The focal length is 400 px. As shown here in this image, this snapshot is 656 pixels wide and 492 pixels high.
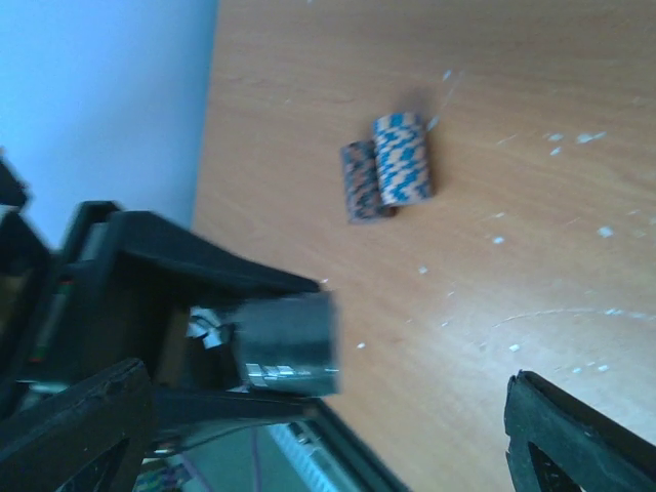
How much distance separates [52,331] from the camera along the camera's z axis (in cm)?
13.3

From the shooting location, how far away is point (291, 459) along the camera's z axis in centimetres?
52.9

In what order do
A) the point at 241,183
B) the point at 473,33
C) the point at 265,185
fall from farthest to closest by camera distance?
the point at 241,183 → the point at 265,185 → the point at 473,33

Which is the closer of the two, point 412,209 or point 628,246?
point 628,246

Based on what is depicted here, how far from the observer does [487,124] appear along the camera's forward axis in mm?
293

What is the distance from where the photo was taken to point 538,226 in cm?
27.2

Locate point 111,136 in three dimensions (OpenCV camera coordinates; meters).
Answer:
(-0.336, -0.166, 0.617)

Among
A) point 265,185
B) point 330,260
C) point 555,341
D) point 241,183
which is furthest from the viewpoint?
point 241,183

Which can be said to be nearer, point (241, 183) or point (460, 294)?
point (460, 294)

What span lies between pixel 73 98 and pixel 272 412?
2.011 ft

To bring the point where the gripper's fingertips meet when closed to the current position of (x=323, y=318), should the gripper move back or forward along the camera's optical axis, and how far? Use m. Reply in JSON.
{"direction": "forward", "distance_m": 0.044}

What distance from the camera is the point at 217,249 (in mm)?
154

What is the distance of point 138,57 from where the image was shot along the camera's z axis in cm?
59.7

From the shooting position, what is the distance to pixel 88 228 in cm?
15.8

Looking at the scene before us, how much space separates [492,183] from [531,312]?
96 millimetres

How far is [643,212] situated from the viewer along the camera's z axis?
22.8 centimetres

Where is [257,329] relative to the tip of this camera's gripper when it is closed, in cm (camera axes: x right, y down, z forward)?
(-2.6, -0.3, 4.5)

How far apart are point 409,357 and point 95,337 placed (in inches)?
11.27

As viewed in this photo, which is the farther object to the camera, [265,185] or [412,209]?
[265,185]

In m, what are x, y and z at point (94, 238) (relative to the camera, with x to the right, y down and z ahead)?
(-0.092, -0.002, 0.157)

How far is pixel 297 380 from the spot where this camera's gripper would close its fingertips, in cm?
4.3

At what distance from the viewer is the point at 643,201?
0.748 ft

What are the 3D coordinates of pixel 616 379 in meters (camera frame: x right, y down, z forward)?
(0.179, 0.084, 0.245)

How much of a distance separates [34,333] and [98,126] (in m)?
0.569

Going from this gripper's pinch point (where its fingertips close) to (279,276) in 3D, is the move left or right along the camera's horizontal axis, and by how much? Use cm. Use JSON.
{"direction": "left", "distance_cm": 2.0}

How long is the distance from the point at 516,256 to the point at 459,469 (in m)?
0.190

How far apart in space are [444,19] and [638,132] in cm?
16.5
